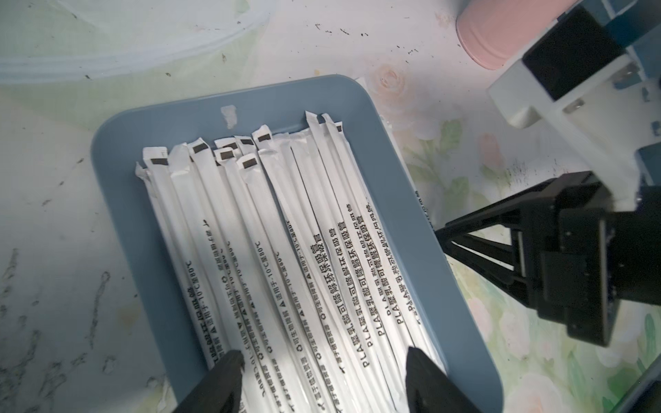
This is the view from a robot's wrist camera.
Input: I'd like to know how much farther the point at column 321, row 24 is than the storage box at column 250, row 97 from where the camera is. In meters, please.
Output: 0.079 metres.
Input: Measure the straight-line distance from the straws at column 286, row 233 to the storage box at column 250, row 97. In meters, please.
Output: 0.093 metres.
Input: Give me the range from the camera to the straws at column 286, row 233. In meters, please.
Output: 0.176 metres.
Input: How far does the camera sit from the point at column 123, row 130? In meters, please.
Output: 0.133 metres.
